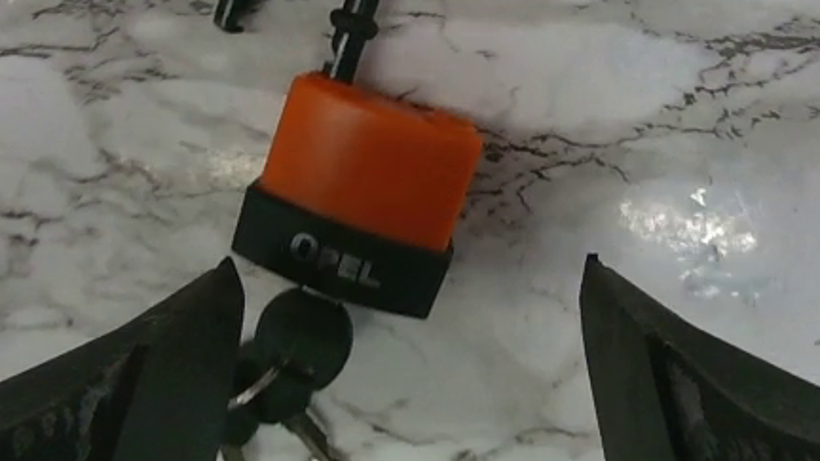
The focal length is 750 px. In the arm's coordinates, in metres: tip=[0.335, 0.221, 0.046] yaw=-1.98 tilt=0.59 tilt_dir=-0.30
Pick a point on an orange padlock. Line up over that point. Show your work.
Orange padlock: pixel (361, 188)
Going straight down, the gripper lands at: (413, 274)
Gap right in the image ≈ -0.010 m
Gap up in the image ≈ 0.018 m
Image right, in the arm's axes = (cos(yaw), sin(yaw)) = (cos(-1.98), sin(-1.98)) = (-0.398, -0.917)
Image up, in the arm's axes = (-sin(yaw), cos(yaw)) = (0.917, -0.398)
Move = gap right × image right + gap up × image up = -0.010 × (-0.398, -0.917) + 0.018 × (0.917, -0.398) = (0.020, 0.002) m
New position = tip + move = (0.335, 0.221) + (0.020, 0.002) = (0.355, 0.223) m
Distance to move = √(0.020² + 0.002²) = 0.02010 m
Lined up before the move (within 0.02 m)? 0.02010 ≥ 0.02, so no
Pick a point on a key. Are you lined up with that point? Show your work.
Key: pixel (304, 334)
Going straight down, the gripper lands at: (413, 274)
Gap right in the image ≈ -0.025 m
Gap up in the image ≈ -0.017 m
Image right, in the arm's axes = (cos(yaw), sin(yaw)) = (cos(-1.98), sin(-1.98)) = (-0.398, -0.917)
Image up, in the arm's axes = (-sin(yaw), cos(yaw)) = (0.917, -0.398)
Move = gap right × image right + gap up × image up = -0.025 × (-0.398, -0.917) + (-0.017) × (0.917, -0.398) = (-0.006, 0.030) m
New position = tip + move = (0.335, 0.221) + (-0.006, 0.030) = (0.329, 0.251) m
Distance to move = √((-0.006)² + 0.030²) = 0.031 m
Lined up (within 0.02 m)? 0.031 ≥ 0.02, so no
